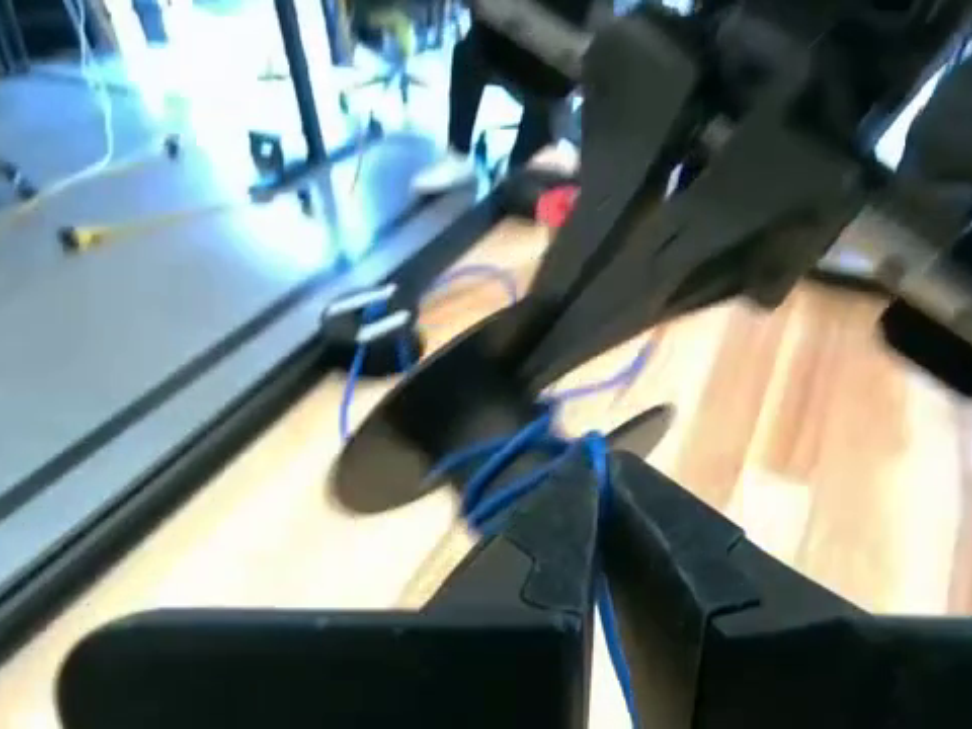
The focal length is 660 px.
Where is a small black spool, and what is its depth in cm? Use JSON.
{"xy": [369, 316], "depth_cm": 45.5}
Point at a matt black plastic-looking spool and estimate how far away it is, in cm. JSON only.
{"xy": [460, 403], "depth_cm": 15.3}
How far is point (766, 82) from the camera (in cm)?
15.5
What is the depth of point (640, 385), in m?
0.446
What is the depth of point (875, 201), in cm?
16.1
